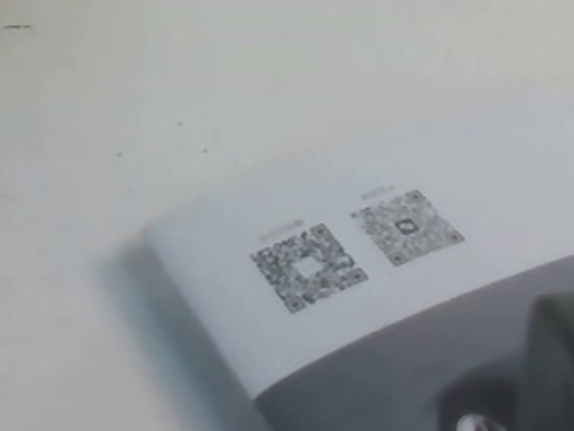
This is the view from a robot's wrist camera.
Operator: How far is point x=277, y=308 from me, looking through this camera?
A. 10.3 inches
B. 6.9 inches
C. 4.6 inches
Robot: A
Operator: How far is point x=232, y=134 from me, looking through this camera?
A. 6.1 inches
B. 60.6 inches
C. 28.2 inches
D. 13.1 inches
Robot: D
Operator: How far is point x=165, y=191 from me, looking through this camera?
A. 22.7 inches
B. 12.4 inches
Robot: B
